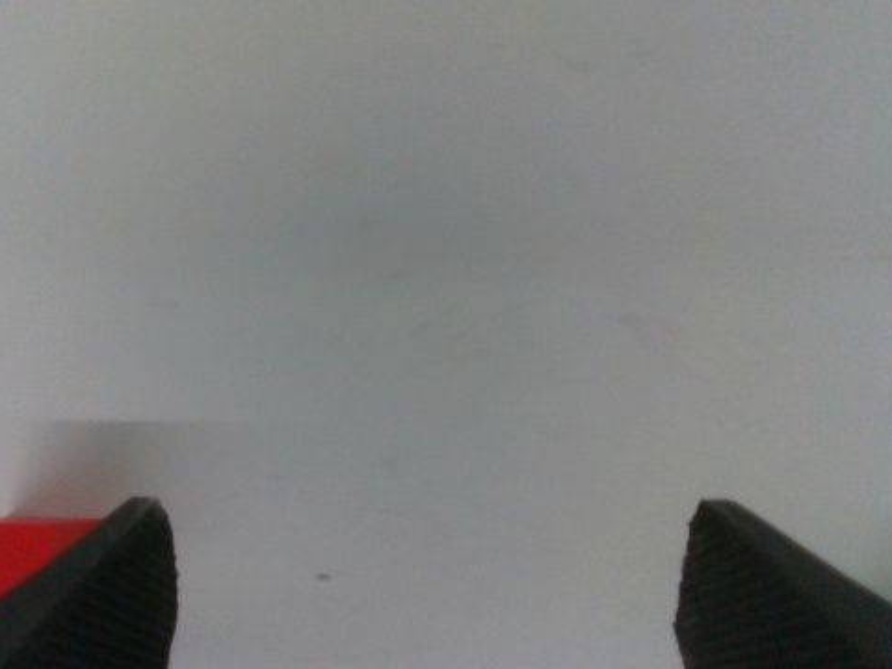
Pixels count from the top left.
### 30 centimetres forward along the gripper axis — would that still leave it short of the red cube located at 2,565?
Nope

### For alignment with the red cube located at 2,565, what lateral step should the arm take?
Left 16.2 centimetres

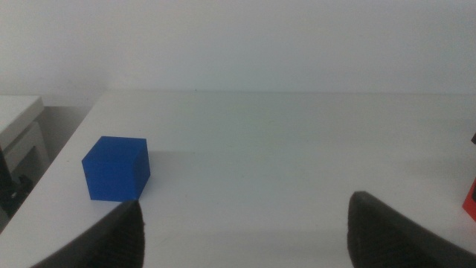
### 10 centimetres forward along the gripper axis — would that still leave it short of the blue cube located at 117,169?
Yep

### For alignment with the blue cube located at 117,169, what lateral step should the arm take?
Left 12.6 centimetres

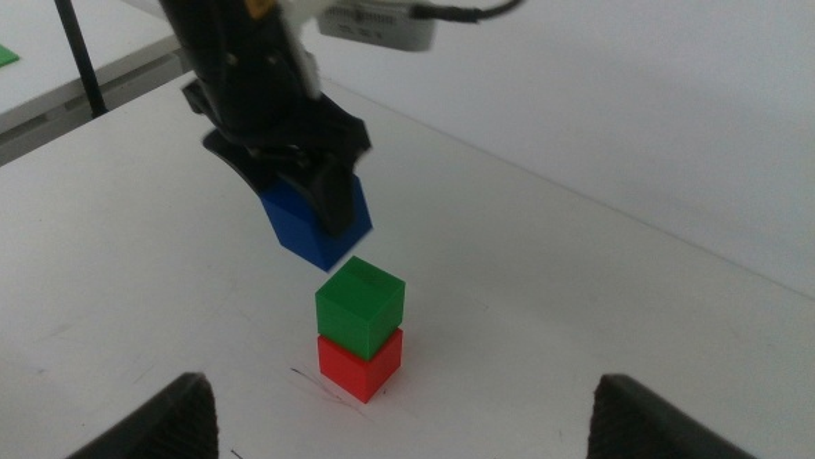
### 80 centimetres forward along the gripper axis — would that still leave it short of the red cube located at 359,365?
Nope

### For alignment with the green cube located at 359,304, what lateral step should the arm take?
Left 1.5 centimetres

